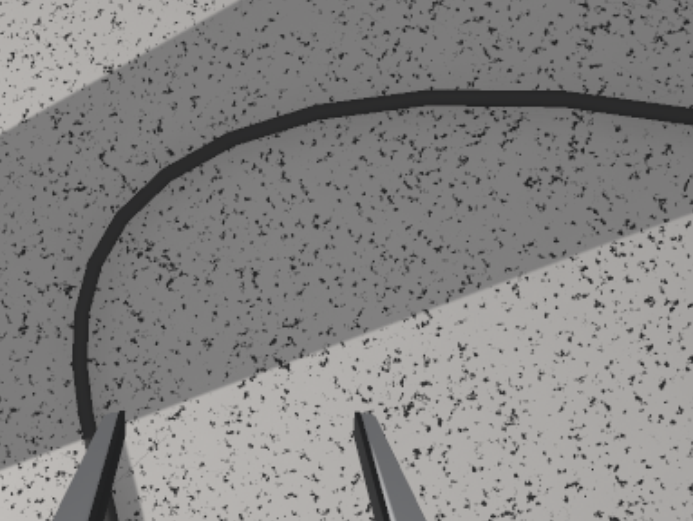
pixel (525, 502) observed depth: 25.3 cm.
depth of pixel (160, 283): 26.1 cm.
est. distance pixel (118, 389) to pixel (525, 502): 14.1 cm.
